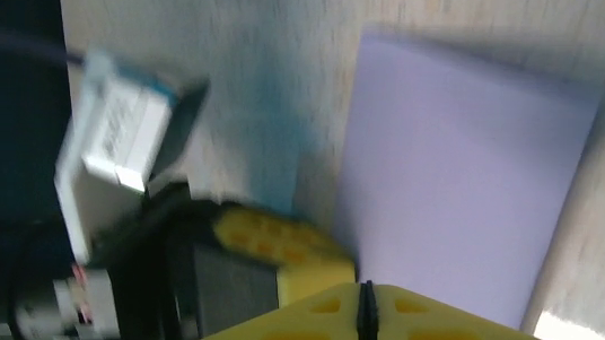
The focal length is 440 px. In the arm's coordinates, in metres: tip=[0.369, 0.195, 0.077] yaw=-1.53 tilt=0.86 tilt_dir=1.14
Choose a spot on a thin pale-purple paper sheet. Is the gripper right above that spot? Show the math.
Thin pale-purple paper sheet: pixel (463, 147)
Where the gripper would land: (517, 234)
Gap right in the image ≈ -0.020 m
Gap up in the image ≈ 0.026 m
Image right, in the arm's axes = (cos(yaw), sin(yaw)) = (cos(-1.53), sin(-1.53)) = (0.041, -0.999)
Image up, in the arm's axes = (-sin(yaw), cos(yaw)) = (0.999, 0.041)
Move = gap right · image right + gap up · image up = -0.020 · (0.041, -0.999) + 0.026 · (0.999, 0.041) = (0.025, 0.021) m
Target = tip + move = (0.369, 0.195) + (0.025, 0.021) = (0.394, 0.216) m
Length of the move = √(0.025² + 0.021²) = 0.033 m
Lined up (within 0.02 m)? 0.033 ≥ 0.02, so no
